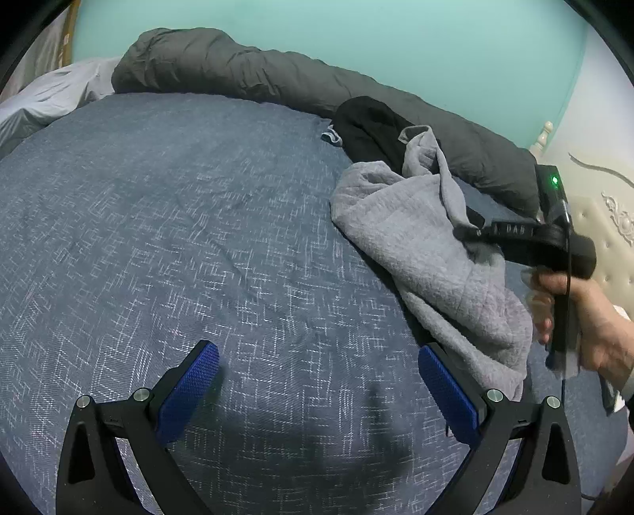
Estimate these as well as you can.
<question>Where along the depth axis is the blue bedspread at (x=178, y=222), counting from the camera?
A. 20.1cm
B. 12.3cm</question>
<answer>A</answer>
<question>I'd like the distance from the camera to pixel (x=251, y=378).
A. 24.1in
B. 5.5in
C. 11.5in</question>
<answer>B</answer>
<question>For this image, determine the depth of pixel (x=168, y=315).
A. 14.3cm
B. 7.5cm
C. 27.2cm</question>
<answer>A</answer>
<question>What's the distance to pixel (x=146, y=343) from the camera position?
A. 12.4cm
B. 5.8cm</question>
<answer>A</answer>
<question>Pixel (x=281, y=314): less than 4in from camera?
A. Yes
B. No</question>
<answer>B</answer>
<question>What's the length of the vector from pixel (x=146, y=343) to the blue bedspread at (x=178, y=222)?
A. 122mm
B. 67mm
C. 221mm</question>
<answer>A</answer>
